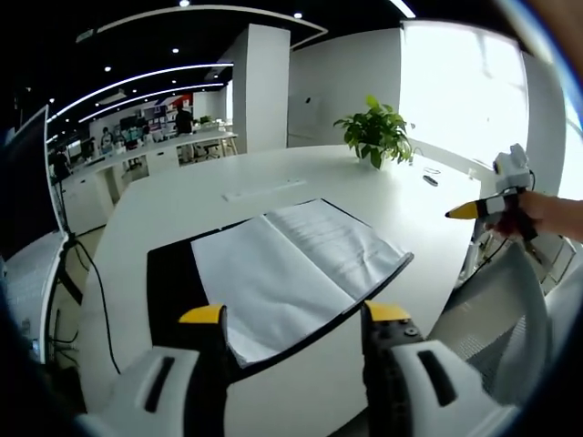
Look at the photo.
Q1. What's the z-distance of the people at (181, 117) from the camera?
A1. 336.9 centimeters or so.

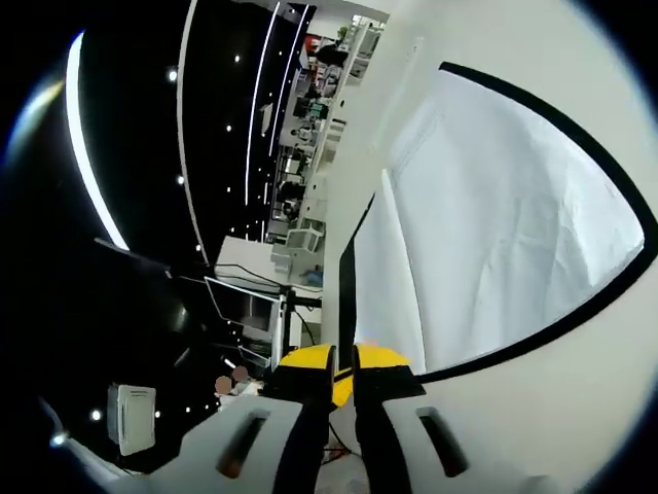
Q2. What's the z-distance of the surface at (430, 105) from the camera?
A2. 21.6 centimeters or so.

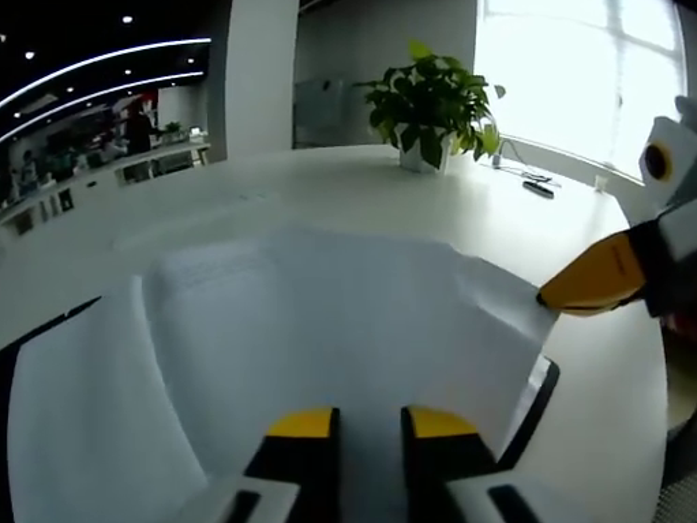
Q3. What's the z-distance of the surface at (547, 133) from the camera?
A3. 161.8 centimeters or so.

